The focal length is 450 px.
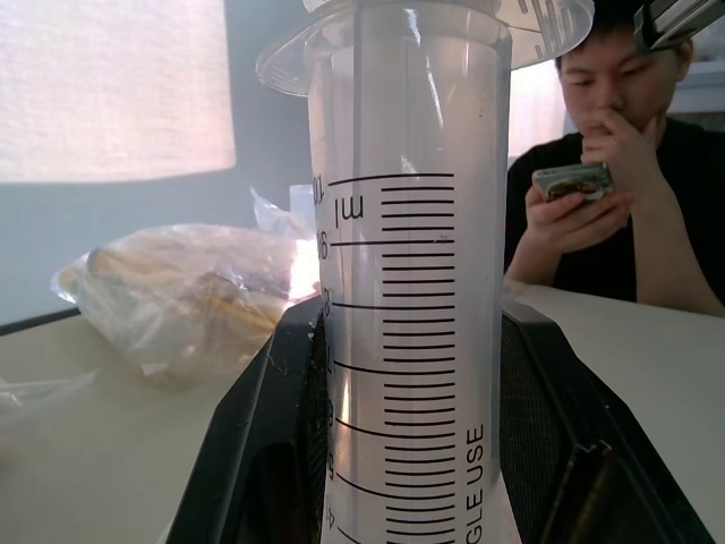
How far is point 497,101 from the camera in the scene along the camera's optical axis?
3.17 inches

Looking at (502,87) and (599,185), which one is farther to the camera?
(599,185)

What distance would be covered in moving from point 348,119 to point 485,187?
2.7 centimetres

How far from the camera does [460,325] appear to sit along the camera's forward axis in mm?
80

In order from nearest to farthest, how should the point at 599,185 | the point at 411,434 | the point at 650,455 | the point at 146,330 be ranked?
the point at 650,455
the point at 411,434
the point at 146,330
the point at 599,185

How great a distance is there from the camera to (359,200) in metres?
0.080

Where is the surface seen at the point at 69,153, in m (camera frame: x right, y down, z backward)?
(-0.463, -0.188, -0.703)

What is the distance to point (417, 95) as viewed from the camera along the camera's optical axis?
0.076 metres

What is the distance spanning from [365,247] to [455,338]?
2.3 cm

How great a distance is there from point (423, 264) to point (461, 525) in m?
0.051

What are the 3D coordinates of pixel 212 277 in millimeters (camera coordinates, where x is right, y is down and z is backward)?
(-139, 5, -417)

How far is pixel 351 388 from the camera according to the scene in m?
0.085

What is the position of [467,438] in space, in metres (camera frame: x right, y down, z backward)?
(0.020, 0.031, -0.083)

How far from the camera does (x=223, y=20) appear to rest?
0.803m

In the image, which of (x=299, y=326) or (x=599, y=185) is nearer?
(x=299, y=326)

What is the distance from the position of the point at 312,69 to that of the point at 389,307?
0.160ft

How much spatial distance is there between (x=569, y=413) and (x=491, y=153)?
45 millimetres

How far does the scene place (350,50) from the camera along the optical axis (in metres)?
0.079

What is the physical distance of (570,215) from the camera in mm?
527

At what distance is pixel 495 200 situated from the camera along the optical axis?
0.268 ft

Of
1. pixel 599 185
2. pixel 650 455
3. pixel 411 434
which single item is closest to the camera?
pixel 650 455

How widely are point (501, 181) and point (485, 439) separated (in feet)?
0.160

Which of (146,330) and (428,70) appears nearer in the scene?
(428,70)
